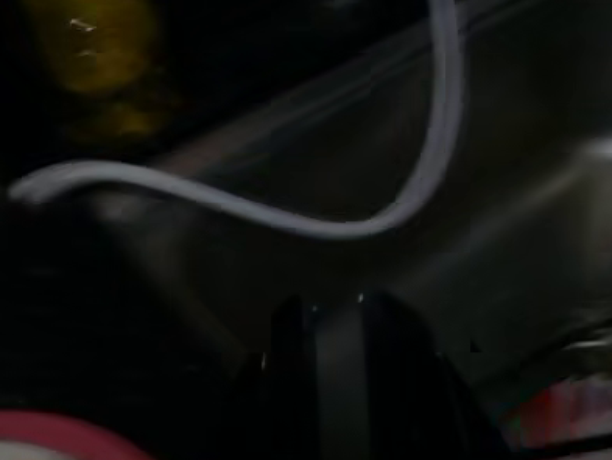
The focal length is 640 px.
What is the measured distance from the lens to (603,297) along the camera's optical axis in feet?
1.63

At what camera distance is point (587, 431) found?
14.63 inches

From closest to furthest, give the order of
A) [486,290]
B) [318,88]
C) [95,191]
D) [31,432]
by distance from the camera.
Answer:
1. [31,432]
2. [95,191]
3. [318,88]
4. [486,290]

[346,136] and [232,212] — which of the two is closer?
[232,212]

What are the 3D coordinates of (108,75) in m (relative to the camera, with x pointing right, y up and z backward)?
(-0.119, 0.093, -0.366)

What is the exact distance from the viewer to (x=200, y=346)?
9.72 inches

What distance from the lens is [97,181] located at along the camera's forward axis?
0.34 m

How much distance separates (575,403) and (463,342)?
0.343 feet

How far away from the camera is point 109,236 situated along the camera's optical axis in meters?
0.31

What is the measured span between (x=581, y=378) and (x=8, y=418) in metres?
0.34

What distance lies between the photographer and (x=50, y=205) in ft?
1.10

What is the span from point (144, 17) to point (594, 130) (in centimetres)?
41.9

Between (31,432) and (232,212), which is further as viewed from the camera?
(232,212)

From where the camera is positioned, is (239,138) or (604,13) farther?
(604,13)

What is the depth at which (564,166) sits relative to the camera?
1.887 ft

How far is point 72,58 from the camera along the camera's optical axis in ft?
1.17

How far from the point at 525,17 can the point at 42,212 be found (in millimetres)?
384

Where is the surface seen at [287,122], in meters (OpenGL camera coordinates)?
(-0.012, 0.070, -0.400)

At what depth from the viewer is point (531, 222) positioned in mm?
546

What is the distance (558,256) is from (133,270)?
0.38 m

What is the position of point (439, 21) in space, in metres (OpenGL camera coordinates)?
(0.096, 0.151, -0.449)

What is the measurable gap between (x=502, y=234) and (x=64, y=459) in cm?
42.4

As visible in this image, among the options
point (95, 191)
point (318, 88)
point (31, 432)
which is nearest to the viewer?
point (31, 432)
